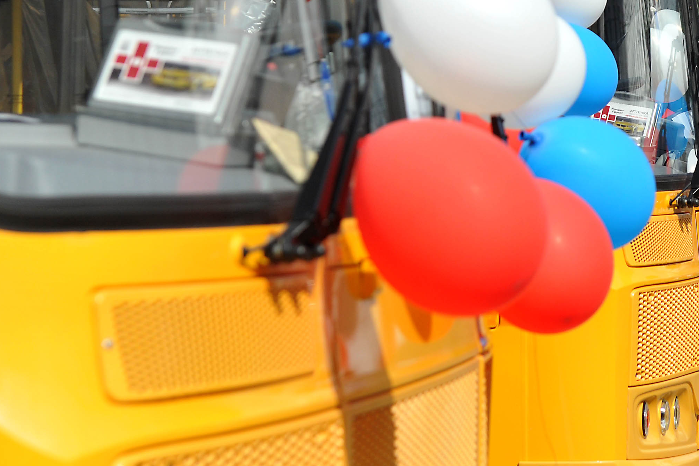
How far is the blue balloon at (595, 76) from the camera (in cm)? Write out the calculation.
Opposite edges: (590, 30), (584, 116)
Physical size ≈ 28.1 cm
Size in pixels = √((590 − 584)² + (116 − 30)²) = 86 px
Focal length ≈ 1330 px
Depth = focal length × physical size / size in pixels = 1330 × 28.1 / 86 = 434.6 cm
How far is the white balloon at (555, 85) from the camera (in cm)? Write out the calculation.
Opposite edges: (571, 25), (510, 128)
Physical size ≈ 32.6 cm
Size in pixels = √((571 − 510)² + (128 − 25)²) = 120 px
Depth = focal length × physical size / size in pixels = 1330 × 32.6 / 120 = 361.3 cm
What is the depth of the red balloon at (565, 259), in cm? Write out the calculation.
Opposite edges: (571, 189), (531, 332)
Physical size ≈ 34.5 cm
Size in pixels = √((571 − 531)² + (332 − 189)²) = 148 px
Depth = focal length × physical size / size in pixels = 1330 × 34.5 / 148 = 310.0 cm
